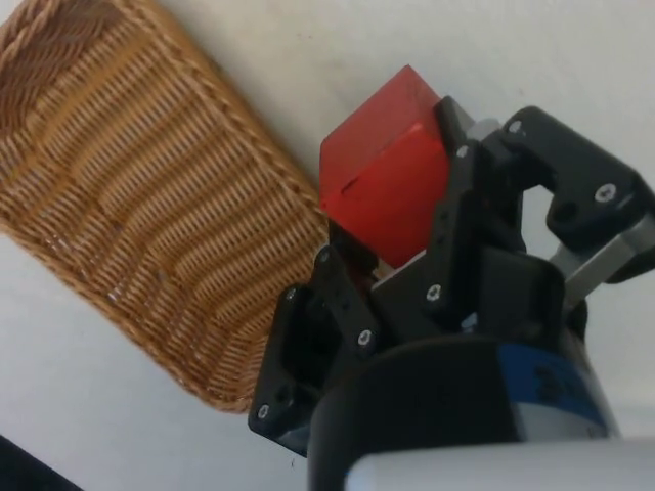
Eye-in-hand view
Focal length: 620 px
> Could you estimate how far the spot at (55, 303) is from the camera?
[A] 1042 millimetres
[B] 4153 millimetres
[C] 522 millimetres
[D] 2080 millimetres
[C]
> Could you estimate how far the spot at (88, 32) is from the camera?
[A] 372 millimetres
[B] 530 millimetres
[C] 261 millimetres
[A]
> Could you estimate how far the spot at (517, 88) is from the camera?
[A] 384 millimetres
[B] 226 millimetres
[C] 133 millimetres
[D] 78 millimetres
[A]
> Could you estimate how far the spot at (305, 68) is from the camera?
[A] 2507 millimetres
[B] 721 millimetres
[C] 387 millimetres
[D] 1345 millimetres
[C]
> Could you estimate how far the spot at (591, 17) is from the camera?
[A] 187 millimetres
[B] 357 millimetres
[B]
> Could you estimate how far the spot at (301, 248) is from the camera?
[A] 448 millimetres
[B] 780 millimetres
[A]
